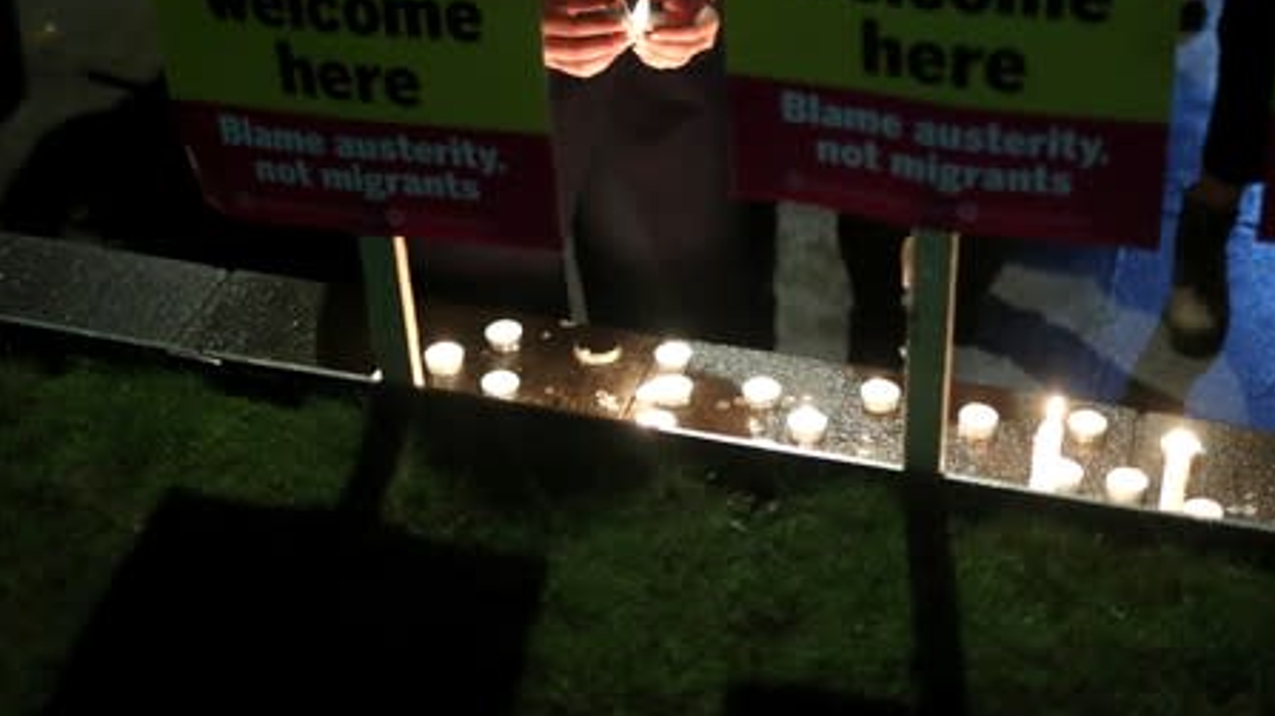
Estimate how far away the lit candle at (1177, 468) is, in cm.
272.2
